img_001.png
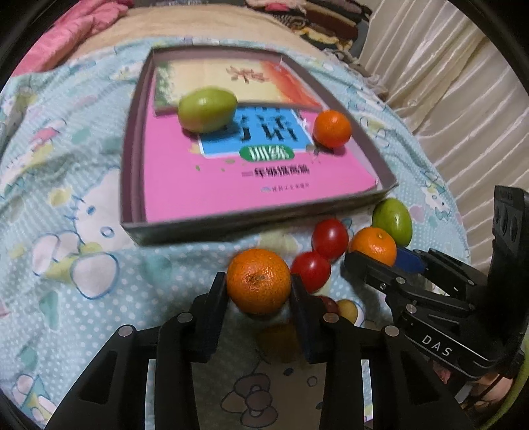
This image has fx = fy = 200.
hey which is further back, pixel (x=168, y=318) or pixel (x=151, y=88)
pixel (x=151, y=88)
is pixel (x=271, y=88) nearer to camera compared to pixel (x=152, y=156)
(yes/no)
No
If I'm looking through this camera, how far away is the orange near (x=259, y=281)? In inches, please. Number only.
4.0
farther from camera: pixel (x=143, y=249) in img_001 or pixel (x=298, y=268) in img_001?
pixel (x=298, y=268) in img_001
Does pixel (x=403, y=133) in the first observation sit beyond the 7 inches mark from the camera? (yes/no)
Yes
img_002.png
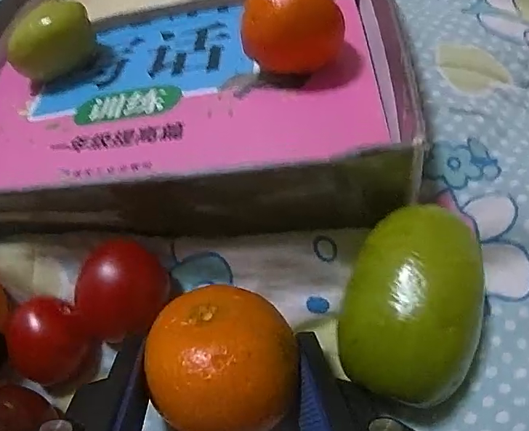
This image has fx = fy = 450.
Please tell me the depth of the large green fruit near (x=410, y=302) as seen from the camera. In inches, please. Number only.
3.8
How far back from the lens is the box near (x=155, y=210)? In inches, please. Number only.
5.1
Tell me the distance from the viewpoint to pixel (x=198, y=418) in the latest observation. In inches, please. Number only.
3.7
